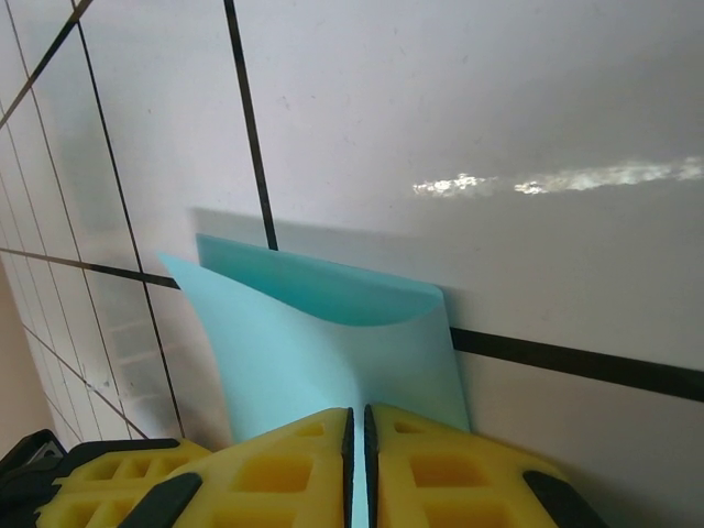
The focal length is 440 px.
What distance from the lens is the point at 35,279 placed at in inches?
15.24

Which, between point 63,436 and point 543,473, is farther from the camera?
point 63,436

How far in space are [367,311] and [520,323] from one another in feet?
0.103

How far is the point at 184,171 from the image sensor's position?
129mm

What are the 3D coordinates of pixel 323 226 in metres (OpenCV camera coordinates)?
(-0.006, -0.009, 0.091)

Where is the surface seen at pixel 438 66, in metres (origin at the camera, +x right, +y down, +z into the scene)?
(0.013, -0.030, 0.064)

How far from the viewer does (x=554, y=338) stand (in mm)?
62

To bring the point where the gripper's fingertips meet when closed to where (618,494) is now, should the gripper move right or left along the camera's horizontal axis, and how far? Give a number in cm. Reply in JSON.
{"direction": "right", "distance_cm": 3.6}

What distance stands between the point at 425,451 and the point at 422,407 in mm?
14

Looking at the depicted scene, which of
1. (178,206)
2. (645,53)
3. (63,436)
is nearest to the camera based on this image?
(645,53)

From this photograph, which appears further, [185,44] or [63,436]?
[63,436]

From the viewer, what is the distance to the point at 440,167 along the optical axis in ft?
0.222

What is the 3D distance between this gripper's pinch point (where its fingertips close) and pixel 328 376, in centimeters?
1.5

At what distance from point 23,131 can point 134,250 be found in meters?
0.165

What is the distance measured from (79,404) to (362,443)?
392 millimetres

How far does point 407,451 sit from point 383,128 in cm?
5.3

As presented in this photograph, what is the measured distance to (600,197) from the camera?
5.3 cm

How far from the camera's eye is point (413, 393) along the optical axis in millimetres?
84

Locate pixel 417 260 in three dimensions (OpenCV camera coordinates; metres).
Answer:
(0.011, -0.001, 0.076)

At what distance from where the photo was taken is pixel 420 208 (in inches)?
2.85

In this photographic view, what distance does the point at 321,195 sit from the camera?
8.9 centimetres

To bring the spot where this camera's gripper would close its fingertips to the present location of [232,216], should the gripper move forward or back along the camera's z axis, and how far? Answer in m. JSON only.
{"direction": "forward", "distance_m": 0.022}

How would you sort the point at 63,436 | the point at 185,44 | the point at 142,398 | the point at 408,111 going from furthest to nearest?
the point at 63,436, the point at 142,398, the point at 185,44, the point at 408,111

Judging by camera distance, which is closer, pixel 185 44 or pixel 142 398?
pixel 185 44

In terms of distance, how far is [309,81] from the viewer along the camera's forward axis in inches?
3.27

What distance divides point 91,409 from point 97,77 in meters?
0.293

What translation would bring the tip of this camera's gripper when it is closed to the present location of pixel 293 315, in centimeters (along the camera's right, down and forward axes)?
(-1.6, -2.3, 1.2)
